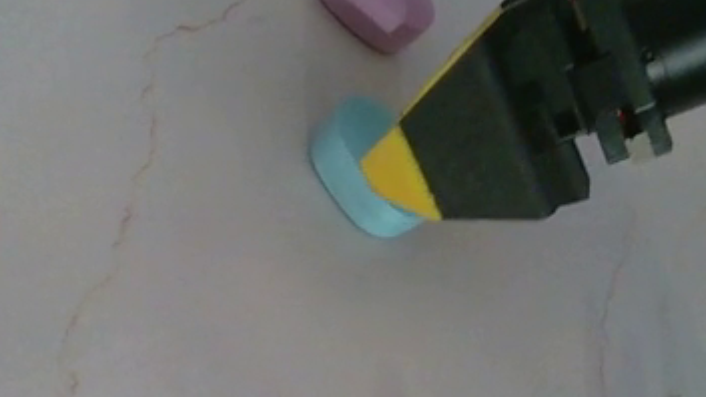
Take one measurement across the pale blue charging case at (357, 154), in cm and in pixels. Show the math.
Actual size ≈ 5.8 cm
Edge pixels: (344, 101), (378, 235)
Size in the image = √((378 − 344)² + (235 − 101)²) = 138 px
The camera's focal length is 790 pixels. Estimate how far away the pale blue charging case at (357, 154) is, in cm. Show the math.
Depth = focal length × actual size ÷ size in the image = 790 × 5.8 ÷ 138 = 33.2 cm
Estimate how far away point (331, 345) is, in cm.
30.2
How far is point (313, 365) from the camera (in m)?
0.293
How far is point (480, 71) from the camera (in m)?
0.239
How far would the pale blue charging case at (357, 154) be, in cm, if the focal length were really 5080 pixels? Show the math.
Depth = focal length × actual size ÷ size in the image = 5080 × 5.8 ÷ 138 = 213.5 cm
